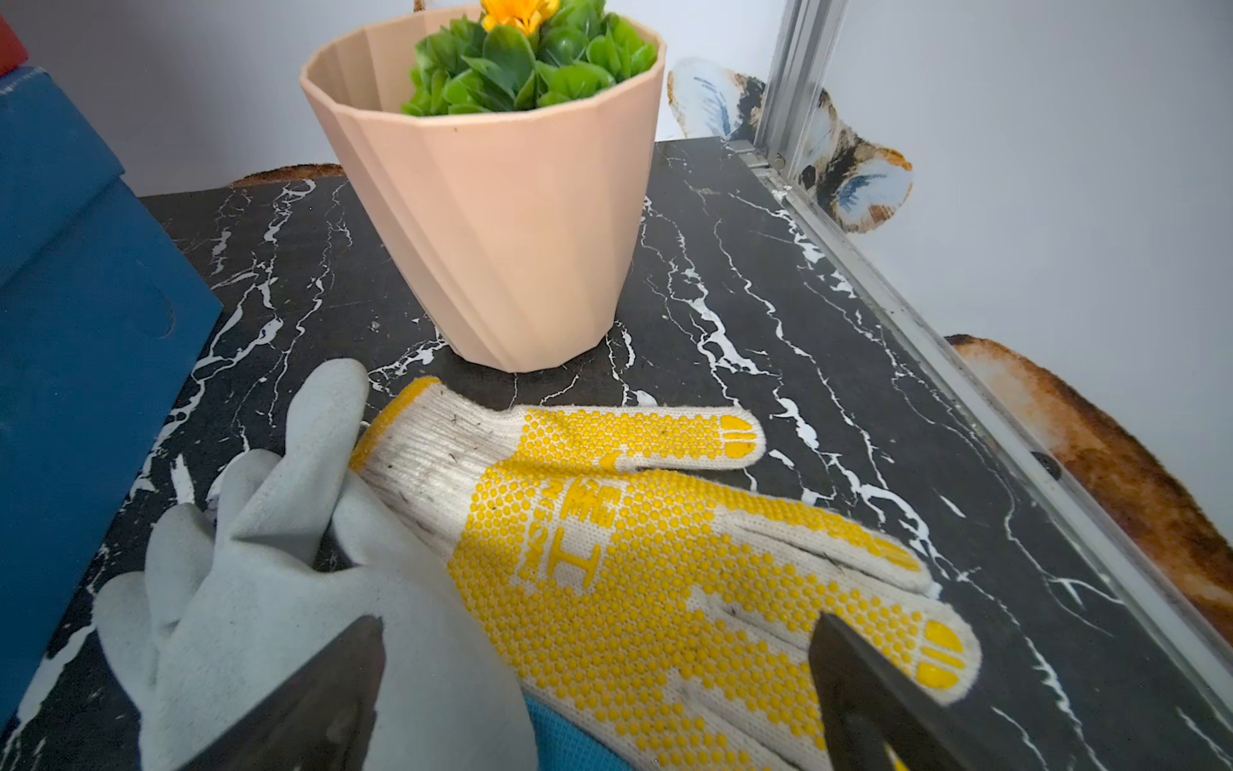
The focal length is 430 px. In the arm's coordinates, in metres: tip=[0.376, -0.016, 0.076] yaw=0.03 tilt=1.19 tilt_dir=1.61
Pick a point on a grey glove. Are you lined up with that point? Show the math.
Grey glove: pixel (280, 601)
Going straight down, the gripper lands at: (605, 687)
Offset right in the picture ≈ -0.094 m
Offset up in the picture ≈ 0.015 m
Picture right, in the arm's axes = (cos(yaw), sin(yaw)) = (cos(0.03), sin(0.03)) = (1.000, 0.030)
Picture up, in the arm's axes = (-sin(yaw), cos(yaw)) = (-0.030, 1.000)
Move = offset right × picture right + offset up × picture up = -0.094 × (1.000, 0.030) + 0.015 × (-0.030, 1.000) = (-0.094, 0.012) m
Target = tip + move = (0.376, -0.016) + (-0.094, 0.012) = (0.282, -0.004) m
Distance to move = √((-0.094)² + 0.012²) = 0.095 m
Lined up (within 0.02 m)? 0.095 ≥ 0.02, so no
